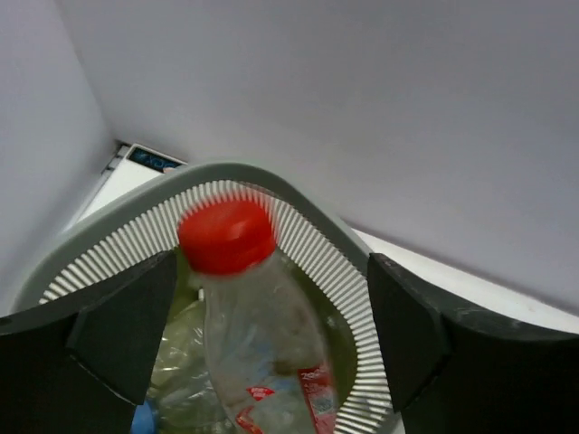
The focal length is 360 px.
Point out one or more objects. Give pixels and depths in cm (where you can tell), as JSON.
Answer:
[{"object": "red-capped bottle", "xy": [263, 334]}, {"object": "bin", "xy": [312, 237], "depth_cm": 31.7}]

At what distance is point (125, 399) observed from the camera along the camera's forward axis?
0.10 m

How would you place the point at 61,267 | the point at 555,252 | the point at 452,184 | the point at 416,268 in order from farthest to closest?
the point at 416,268
the point at 555,252
the point at 452,184
the point at 61,267

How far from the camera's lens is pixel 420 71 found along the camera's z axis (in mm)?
357

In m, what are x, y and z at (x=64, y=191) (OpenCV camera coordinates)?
(-0.360, -0.048, 0.582)

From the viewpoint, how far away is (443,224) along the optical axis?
555 millimetres

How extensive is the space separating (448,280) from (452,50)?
0.42 metres

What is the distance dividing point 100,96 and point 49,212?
20.4cm

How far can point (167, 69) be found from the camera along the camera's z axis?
46.5 cm

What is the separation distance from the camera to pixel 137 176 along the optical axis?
640 mm

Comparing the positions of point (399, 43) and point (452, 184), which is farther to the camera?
point (452, 184)

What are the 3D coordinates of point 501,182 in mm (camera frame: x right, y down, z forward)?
(277, -48, 445)

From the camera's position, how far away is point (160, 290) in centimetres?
13.3

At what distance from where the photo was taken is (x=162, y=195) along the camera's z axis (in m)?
0.30

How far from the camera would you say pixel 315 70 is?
395 mm

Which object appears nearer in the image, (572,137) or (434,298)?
(434,298)

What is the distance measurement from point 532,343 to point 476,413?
2.7cm

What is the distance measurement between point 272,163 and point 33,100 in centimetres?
33.4
